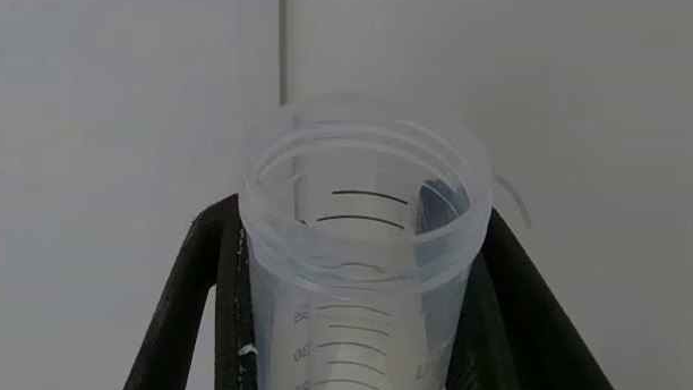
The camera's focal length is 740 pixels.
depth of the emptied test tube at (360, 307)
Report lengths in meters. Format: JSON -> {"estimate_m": 0.133}
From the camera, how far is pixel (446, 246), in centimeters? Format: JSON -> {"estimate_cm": 13.6}
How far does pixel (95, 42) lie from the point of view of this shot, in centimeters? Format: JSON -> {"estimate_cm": 23.3}
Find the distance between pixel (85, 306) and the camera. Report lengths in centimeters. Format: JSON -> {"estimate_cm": 29.4}
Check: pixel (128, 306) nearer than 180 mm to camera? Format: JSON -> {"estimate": false}
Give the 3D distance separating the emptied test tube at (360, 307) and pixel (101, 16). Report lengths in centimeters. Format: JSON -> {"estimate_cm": 14.7}
